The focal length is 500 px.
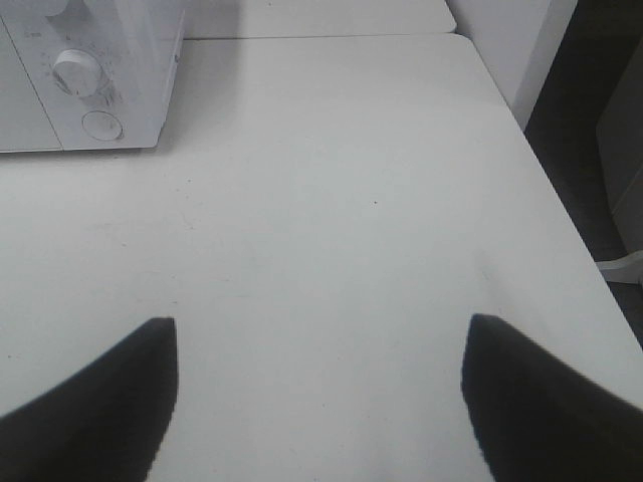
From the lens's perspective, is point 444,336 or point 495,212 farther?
point 495,212

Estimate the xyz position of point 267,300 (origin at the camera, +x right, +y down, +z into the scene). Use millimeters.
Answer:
(-44, 65, 414)

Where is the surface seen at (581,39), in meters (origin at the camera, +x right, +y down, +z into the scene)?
(1.071, -0.750, 2.088)

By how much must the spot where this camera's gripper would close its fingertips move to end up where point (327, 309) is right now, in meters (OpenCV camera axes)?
(0.005, 0.041, 0.288)

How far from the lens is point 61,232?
46.1 cm

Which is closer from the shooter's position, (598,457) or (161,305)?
(598,457)

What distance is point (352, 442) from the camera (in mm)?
340

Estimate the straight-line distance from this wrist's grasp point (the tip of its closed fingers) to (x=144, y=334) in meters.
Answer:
0.04

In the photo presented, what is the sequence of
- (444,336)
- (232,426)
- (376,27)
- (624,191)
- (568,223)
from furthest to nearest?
(624,191), (376,27), (568,223), (444,336), (232,426)

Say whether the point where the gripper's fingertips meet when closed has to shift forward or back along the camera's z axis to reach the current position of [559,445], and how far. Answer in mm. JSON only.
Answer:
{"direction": "back", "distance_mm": 40}

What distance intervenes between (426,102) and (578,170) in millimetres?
1160

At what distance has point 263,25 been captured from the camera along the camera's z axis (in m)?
0.72

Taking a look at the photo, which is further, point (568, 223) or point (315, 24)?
point (315, 24)

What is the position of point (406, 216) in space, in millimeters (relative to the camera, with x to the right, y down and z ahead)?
(81, -5, 478)

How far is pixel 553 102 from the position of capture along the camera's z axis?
1.79 m

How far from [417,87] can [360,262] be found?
0.933 feet

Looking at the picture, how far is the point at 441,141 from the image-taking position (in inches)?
21.81

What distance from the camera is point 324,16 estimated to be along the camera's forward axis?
0.74 meters

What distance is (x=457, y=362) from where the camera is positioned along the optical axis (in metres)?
0.38

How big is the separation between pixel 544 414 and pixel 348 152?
46.7 cm

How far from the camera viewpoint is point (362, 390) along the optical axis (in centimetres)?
36.4

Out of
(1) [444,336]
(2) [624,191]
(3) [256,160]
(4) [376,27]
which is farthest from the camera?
(2) [624,191]

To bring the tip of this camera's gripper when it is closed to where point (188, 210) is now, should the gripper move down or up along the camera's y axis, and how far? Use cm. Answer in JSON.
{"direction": "up", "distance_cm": 4.2}

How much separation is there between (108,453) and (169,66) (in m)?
0.55

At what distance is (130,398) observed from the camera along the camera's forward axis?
0.300 ft

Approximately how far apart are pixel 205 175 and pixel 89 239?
0.12 metres

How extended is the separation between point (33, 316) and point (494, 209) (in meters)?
0.41
